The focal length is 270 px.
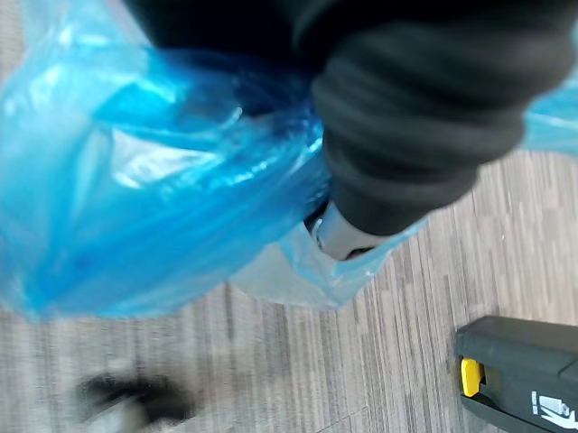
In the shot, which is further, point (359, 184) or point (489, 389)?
point (489, 389)

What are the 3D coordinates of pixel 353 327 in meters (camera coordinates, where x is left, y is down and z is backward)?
(-0.147, 0.279, -0.732)

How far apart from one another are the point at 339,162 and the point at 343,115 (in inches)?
0.59

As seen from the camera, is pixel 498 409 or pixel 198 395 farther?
pixel 498 409

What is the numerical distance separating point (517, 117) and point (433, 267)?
96.3 cm

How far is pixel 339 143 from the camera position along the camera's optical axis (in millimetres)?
82

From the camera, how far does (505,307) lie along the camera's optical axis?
1.18 metres

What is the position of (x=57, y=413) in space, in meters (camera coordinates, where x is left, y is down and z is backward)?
(0.368, 0.290, -0.405)

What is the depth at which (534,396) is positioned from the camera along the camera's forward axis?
68.7cm

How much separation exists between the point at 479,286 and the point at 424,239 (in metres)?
0.38

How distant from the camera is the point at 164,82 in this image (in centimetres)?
9.4

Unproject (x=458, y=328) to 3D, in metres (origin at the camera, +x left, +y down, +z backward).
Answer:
(-0.567, 0.377, -0.975)

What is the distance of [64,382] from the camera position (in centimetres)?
41.4

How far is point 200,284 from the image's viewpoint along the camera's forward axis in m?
0.15

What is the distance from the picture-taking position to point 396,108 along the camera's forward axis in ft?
0.22

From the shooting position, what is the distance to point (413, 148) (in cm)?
7.1

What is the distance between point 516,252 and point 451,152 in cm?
155.7

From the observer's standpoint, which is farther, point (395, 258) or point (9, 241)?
point (395, 258)

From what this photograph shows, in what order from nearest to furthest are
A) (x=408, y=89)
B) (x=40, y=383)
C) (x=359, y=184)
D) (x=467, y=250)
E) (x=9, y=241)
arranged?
(x=408, y=89) < (x=359, y=184) < (x=9, y=241) < (x=40, y=383) < (x=467, y=250)

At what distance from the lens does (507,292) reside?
1.20 m

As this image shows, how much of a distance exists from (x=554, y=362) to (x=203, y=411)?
0.81 m

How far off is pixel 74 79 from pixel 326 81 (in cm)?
10.7

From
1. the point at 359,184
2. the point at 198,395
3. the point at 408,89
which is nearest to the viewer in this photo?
the point at 408,89
